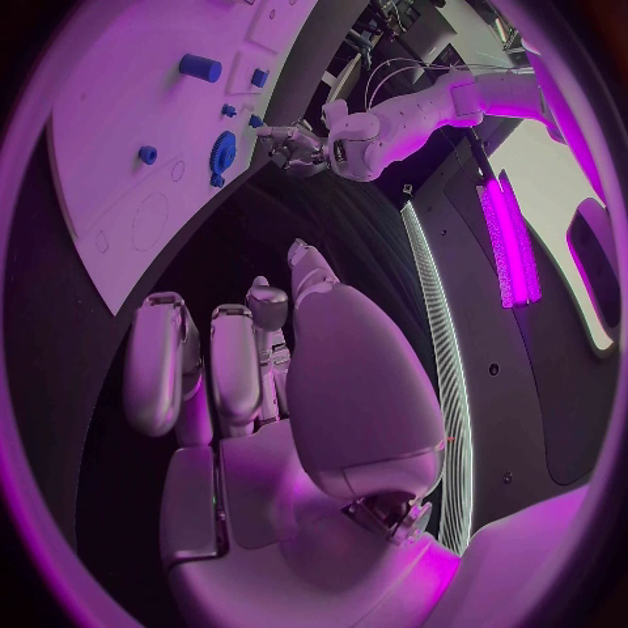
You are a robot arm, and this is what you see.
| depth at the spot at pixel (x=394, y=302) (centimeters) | 111.5 |
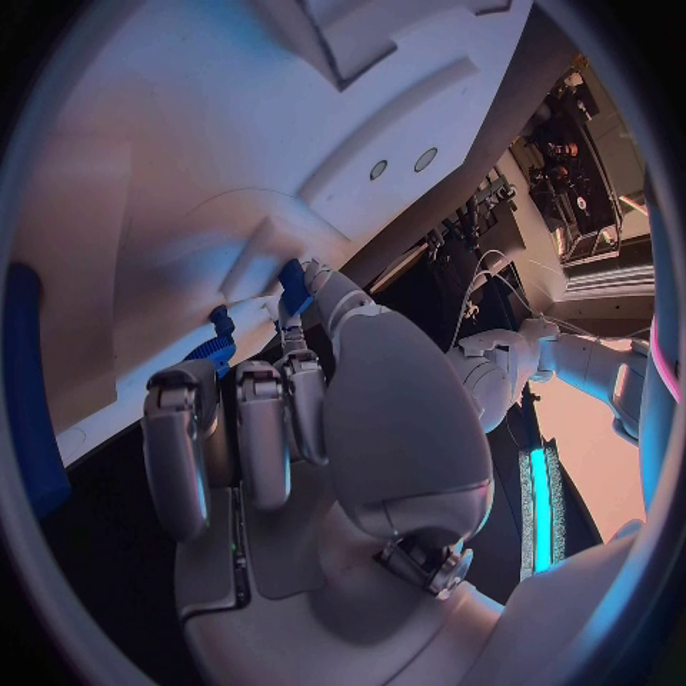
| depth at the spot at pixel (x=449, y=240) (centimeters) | 119.0 |
